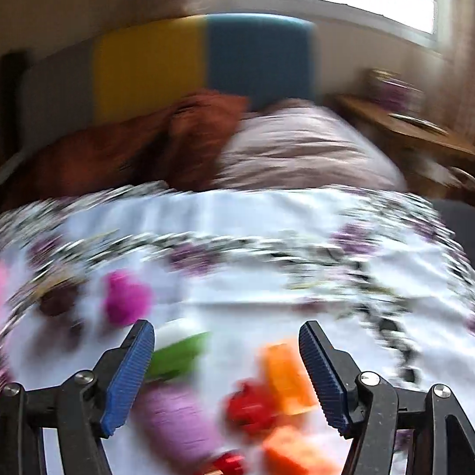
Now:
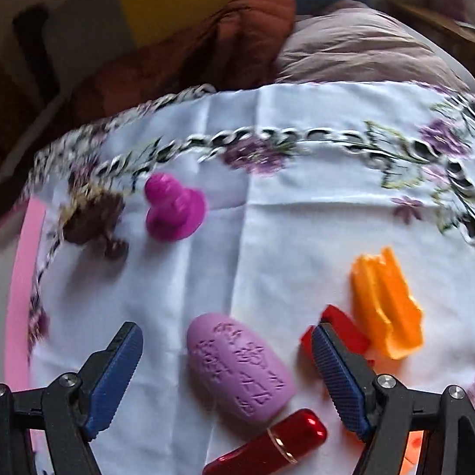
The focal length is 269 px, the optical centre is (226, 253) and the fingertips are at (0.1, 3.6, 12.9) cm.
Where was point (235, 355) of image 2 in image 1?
[179, 411]
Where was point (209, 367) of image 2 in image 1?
[159, 419]
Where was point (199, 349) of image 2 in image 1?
[150, 407]
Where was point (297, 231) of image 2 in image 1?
[222, 324]
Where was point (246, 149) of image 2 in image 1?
[186, 253]
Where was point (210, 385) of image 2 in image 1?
[160, 433]
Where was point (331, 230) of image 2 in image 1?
[248, 323]
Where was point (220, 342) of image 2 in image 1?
[166, 402]
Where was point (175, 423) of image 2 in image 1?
[130, 464]
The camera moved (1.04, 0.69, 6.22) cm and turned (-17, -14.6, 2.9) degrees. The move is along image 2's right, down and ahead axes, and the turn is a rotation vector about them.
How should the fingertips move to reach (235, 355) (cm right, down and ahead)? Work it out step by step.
In image 1: (179, 411)
Lens distortion: too large to triangulate
Estimated depth: about 13.6 cm
Right of the camera: about 0.5 cm
Down from the camera: about 5.4 cm
Offset = (right, down, depth) - fingertips = (0.5, 5.4, 13.6) - (0.1, 3.6, 12.9) = (0.4, 1.8, 0.7) cm
Would closing now pinch that exact spot? no
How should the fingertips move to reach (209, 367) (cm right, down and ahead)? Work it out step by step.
In image 1: (159, 419)
Lens distortion: too large to triangulate
Estimated depth: about 13.7 cm
Right of the camera: about -0.9 cm
Down from the camera: about 6.2 cm
Offset = (right, down, depth) - fingertips = (-0.9, 6.2, 13.7) - (0.1, 3.6, 12.9) = (-1.0, 2.6, 0.8) cm
Would closing now pinch that exact spot? no
